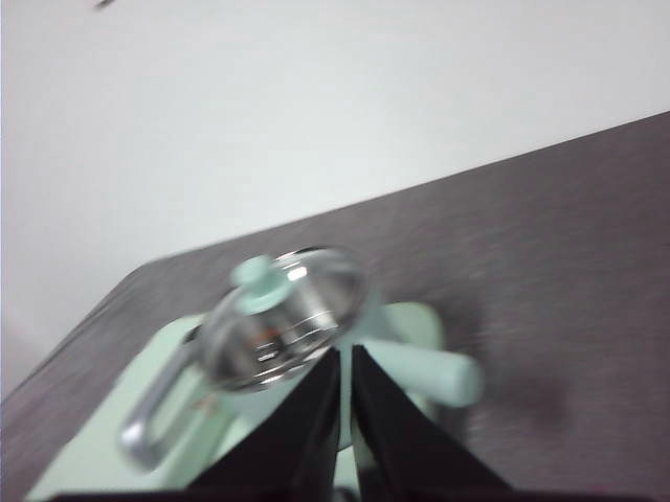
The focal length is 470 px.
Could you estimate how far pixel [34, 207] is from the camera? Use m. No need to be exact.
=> Maybe 1.10 metres.
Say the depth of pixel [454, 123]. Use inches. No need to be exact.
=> Depth: 29 inches.
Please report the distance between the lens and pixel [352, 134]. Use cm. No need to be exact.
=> Looks like 78 centimetres.
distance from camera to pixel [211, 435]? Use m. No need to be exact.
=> About 0.41 metres from the camera.
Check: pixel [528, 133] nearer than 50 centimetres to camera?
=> No.
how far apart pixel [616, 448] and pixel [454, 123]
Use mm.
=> That's roughly 521 millimetres.
